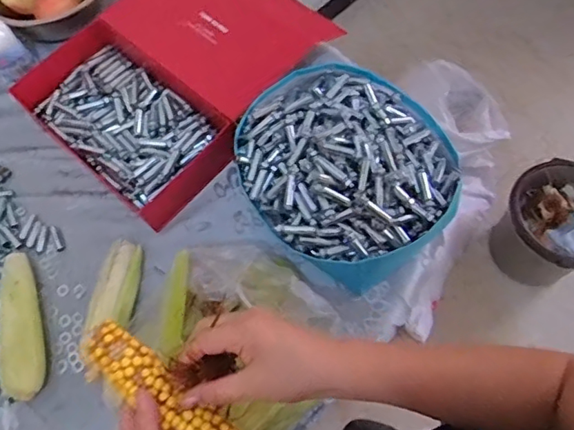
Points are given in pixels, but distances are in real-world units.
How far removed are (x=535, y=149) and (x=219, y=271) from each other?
1.486m

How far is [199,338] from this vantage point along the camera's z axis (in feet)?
1.378

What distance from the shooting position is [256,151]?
0.727m

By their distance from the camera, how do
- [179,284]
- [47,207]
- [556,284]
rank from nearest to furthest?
[179,284] < [47,207] < [556,284]

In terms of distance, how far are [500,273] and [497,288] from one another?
4.4 centimetres

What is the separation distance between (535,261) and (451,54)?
80.8 cm

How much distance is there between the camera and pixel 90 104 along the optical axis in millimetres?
845

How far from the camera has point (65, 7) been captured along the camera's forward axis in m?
0.896

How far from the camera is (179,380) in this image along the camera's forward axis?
43.8 cm

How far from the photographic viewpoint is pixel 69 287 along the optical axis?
77.1 centimetres

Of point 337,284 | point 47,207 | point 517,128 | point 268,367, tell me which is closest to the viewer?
point 268,367

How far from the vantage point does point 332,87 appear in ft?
2.524

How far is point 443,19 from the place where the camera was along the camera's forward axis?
1.880 m

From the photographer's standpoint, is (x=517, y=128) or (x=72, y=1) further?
(x=517, y=128)

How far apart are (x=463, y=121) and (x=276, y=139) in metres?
1.040

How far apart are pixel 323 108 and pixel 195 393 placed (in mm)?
438

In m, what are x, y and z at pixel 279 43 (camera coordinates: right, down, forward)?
(-0.011, -0.263, 0.836)

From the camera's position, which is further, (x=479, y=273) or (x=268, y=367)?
(x=479, y=273)

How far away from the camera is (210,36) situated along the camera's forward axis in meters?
0.825

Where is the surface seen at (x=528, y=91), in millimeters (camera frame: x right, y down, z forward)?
(824, -422, 1839)

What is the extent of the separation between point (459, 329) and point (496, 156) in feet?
1.688

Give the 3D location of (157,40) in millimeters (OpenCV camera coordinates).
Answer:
(-195, -263, 825)

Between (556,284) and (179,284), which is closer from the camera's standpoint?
(179,284)
